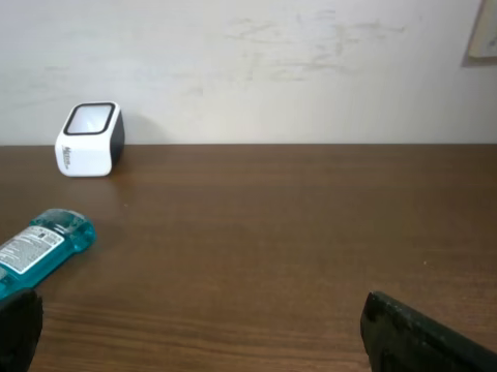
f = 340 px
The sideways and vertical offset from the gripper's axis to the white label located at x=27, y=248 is 17.4 cm left and 12.6 cm down.
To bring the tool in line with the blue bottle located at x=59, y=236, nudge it left.
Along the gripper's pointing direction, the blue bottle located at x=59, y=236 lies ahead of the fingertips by 22.8 cm.
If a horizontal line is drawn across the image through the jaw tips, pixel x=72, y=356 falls below it.
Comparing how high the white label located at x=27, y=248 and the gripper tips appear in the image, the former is higher.
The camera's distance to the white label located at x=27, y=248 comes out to 33.5 cm.
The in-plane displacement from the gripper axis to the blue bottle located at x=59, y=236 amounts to 15.0 cm left and 12.6 cm down.
